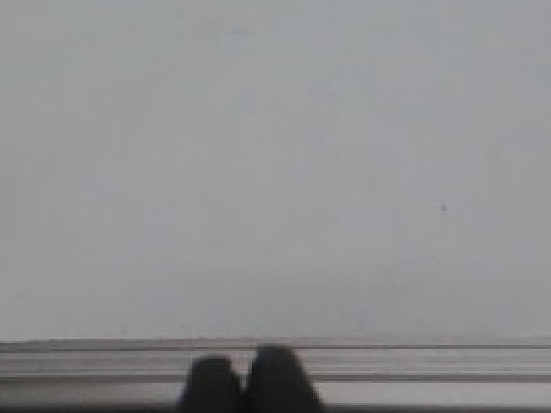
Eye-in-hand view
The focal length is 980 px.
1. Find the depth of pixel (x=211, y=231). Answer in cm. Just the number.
27.0
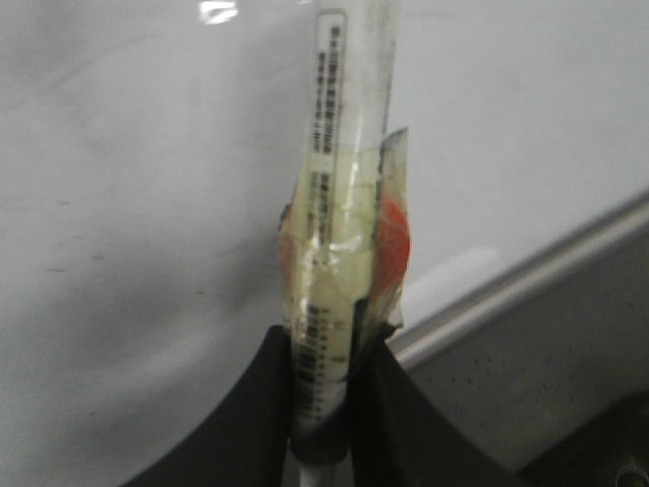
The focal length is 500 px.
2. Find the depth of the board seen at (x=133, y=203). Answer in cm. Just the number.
15.0
